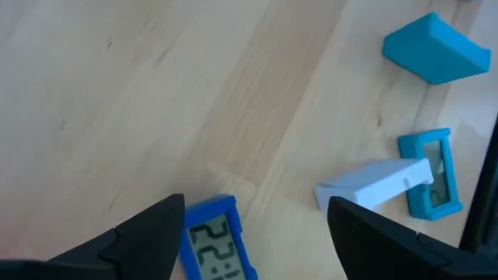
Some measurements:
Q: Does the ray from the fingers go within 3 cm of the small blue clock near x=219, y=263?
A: no
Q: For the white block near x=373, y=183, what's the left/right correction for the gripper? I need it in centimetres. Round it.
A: right: 7
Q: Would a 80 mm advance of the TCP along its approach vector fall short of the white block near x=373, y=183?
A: no
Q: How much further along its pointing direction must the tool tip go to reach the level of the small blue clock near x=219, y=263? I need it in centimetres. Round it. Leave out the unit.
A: 2
